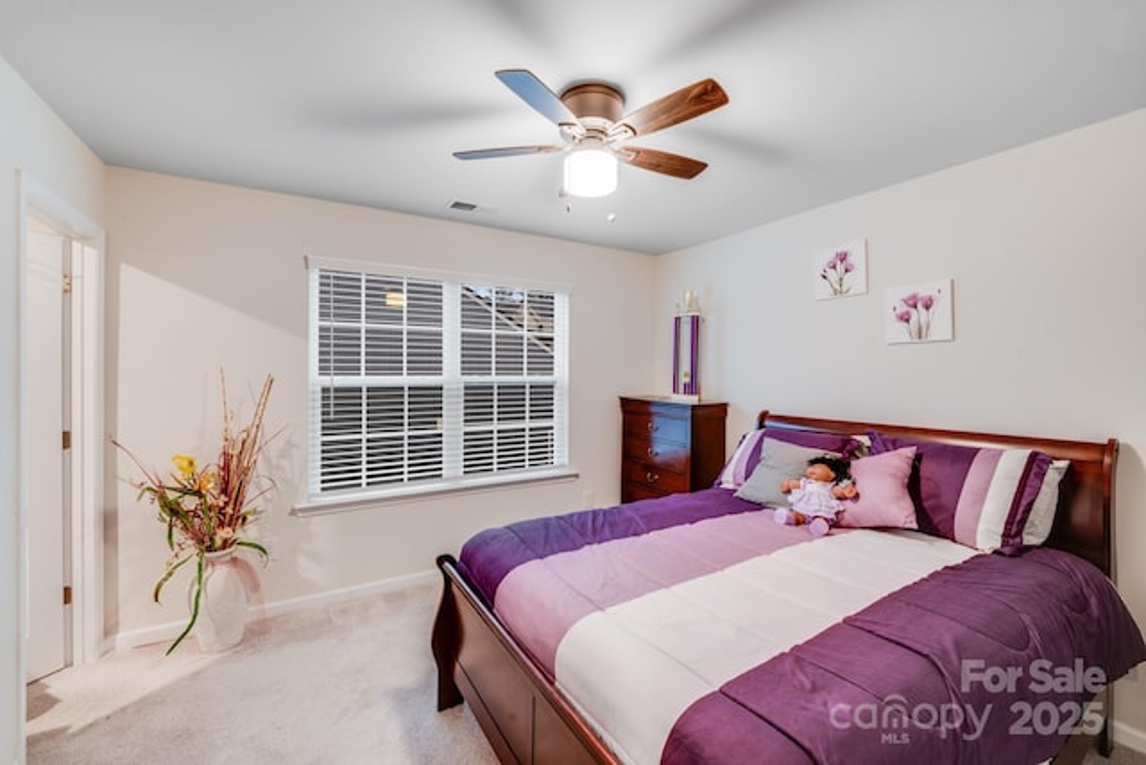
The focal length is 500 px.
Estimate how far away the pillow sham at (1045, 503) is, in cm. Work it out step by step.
Endpoints: (1060, 460), (1031, 546)
Real size ~ 36.6 cm
Size in the image = sqrt((1060 - 1031)**2 + (546 - 460)**2) = 91 px
Distance from the camera = focal length * real size / size in the image = 500 * 36.6 / 91 = 201.1 cm
